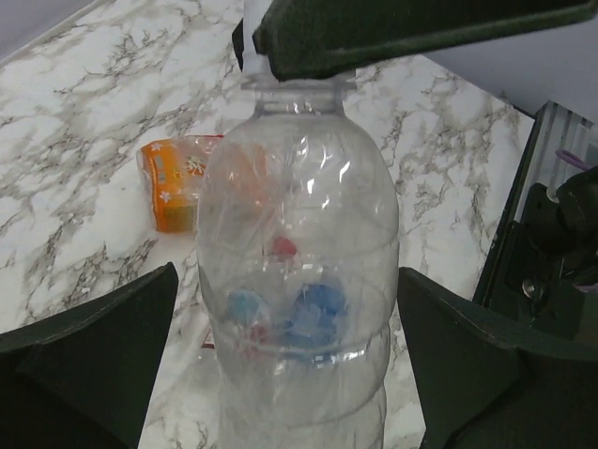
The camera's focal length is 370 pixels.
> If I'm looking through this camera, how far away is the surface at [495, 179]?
58.1 centimetres
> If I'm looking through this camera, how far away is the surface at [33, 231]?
41.7 centimetres
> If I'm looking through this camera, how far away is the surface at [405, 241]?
50.1 centimetres
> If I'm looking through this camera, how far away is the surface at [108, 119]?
49.8 centimetres
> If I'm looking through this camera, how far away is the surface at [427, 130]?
60.0 centimetres
